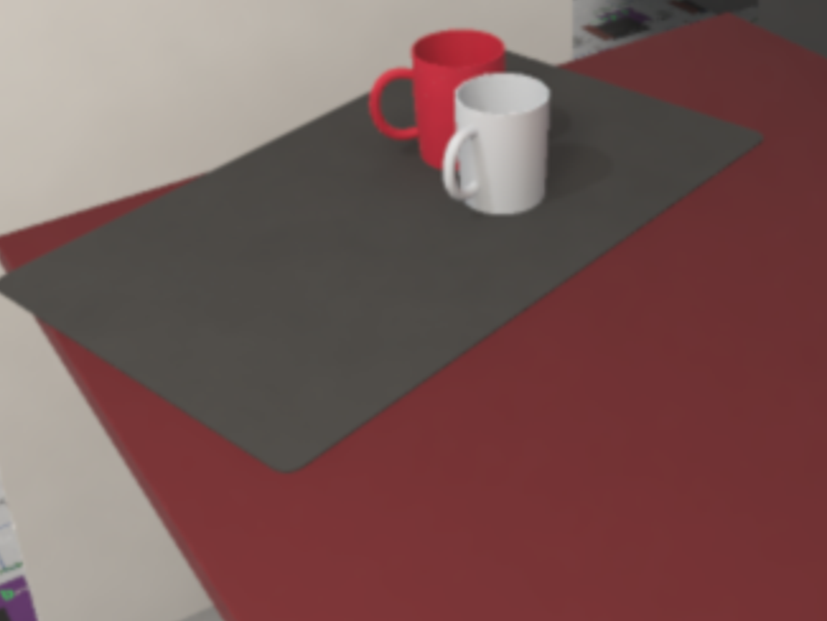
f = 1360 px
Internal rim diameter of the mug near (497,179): 8 cm
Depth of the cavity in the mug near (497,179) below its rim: 10 cm
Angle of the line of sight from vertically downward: 55 deg
